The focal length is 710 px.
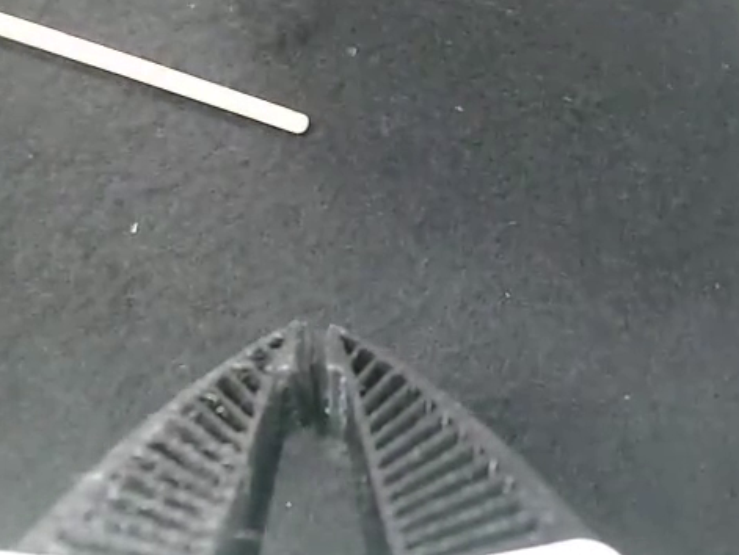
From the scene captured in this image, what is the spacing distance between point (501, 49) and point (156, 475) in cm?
17.3

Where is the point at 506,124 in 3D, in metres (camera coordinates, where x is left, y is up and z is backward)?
(-0.041, 0.046, -0.214)

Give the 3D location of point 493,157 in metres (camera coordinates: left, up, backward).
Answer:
(-0.037, 0.036, -0.210)

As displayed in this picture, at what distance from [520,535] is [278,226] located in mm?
127

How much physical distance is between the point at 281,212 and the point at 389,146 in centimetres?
3.8

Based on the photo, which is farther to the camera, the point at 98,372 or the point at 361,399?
the point at 98,372

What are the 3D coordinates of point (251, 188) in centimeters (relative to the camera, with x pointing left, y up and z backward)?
(3.3, 2.5, -20.0)

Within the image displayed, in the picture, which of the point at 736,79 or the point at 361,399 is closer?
the point at 361,399

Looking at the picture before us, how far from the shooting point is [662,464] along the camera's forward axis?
0.633 ft

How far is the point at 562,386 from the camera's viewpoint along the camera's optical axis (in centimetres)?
19.5

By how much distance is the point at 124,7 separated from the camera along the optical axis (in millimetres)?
210

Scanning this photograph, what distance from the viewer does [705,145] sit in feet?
0.723

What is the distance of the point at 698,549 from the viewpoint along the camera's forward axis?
189 millimetres

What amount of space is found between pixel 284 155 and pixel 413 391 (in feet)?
0.356

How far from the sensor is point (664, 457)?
0.635ft

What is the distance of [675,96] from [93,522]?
20.7cm

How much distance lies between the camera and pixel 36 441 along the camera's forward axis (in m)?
0.177

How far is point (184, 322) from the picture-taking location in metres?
0.188

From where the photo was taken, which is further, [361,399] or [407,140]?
[407,140]

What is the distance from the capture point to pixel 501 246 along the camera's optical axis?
0.668 ft

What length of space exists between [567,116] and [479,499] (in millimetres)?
154
